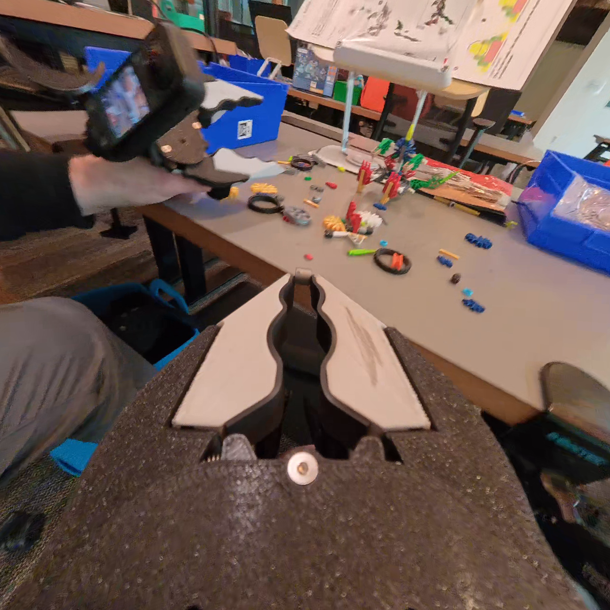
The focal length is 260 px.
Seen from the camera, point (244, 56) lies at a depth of 2.065 m.
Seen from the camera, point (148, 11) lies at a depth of 2.184 m.
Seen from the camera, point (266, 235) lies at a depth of 0.300 m.
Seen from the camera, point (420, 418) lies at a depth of 0.065 m.
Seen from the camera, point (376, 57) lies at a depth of 0.433 m.
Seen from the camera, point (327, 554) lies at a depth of 0.041 m.
